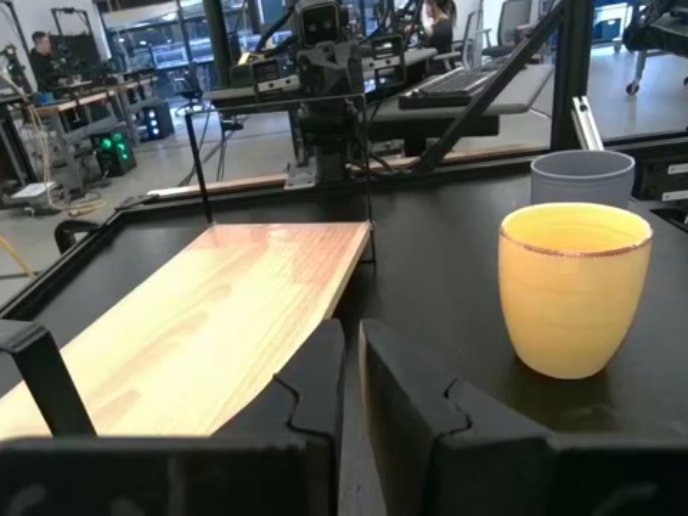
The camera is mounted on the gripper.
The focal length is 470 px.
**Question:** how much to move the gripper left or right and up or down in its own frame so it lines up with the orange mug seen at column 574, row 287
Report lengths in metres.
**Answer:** 0.15 right; 0.05 down

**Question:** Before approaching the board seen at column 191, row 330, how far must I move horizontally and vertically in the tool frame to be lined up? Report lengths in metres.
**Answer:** 0.11 left; 0.12 down

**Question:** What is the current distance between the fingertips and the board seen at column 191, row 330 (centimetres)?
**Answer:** 29

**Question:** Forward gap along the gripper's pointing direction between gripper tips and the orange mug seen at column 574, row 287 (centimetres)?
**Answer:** 16

